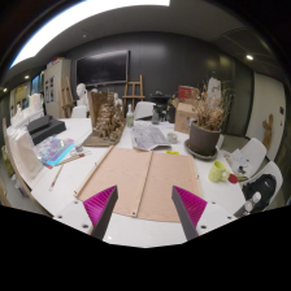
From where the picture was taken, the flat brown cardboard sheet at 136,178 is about 546 mm away.
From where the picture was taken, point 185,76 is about 2233 mm away.
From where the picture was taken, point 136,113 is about 2065 mm away.
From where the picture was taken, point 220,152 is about 775 mm away.
